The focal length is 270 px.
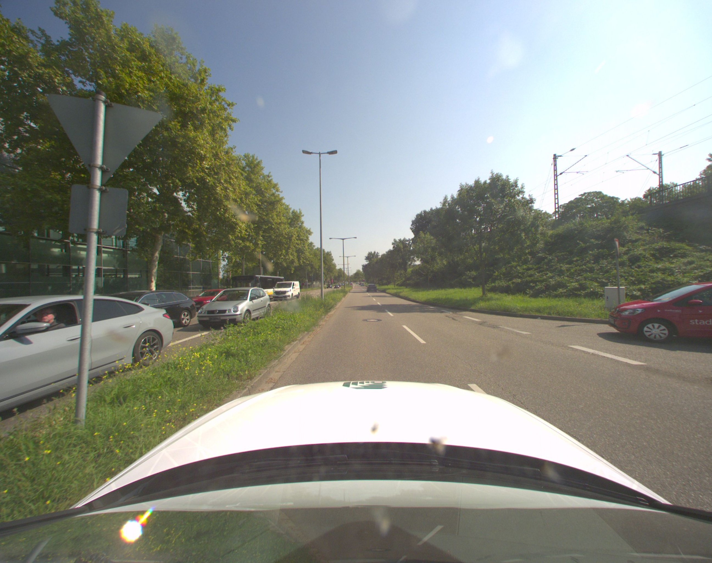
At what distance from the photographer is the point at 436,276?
3745 cm

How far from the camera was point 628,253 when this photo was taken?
1594 cm

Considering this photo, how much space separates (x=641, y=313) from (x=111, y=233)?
99.4 ft

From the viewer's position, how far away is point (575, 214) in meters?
52.5

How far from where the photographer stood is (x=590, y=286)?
13849 mm

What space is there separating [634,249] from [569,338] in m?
14.2

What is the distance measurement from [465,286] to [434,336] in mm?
22496

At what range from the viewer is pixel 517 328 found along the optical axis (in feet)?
28.1

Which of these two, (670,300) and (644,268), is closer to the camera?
(670,300)

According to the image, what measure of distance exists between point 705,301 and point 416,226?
4582 centimetres

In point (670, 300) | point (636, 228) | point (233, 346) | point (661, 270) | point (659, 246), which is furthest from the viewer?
point (636, 228)

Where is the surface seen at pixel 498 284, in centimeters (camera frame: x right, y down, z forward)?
(1060, 37, 2055)

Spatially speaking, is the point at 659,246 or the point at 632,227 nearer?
the point at 659,246

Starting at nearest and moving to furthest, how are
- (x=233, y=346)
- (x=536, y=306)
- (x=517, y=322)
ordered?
(x=233, y=346) → (x=517, y=322) → (x=536, y=306)

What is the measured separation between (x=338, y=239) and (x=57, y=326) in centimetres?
4841

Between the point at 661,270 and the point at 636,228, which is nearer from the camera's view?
the point at 661,270

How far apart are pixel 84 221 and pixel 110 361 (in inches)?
757

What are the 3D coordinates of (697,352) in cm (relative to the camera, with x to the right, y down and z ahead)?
(697, 148, 552)

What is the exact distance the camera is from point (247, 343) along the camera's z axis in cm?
533

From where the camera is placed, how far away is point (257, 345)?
5.26m

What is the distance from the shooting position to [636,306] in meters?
6.84

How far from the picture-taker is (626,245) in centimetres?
1703

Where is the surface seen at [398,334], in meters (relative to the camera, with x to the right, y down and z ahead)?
(1.09, 1.58, 7.75)
